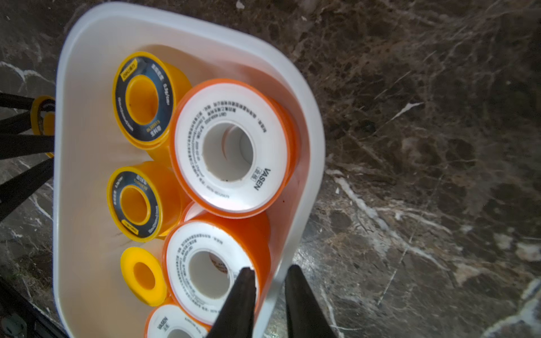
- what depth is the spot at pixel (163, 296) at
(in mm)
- 146 millimetres.
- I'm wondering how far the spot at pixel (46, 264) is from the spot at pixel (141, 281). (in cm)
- approx 24.7 centimetres
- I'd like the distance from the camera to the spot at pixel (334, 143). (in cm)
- The depth is 13.8 centimetres.
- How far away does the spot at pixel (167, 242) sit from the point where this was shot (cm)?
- About 11.9 centimetres.
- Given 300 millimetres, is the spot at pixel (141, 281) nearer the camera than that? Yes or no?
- yes
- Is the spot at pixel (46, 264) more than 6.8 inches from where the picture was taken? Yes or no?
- yes
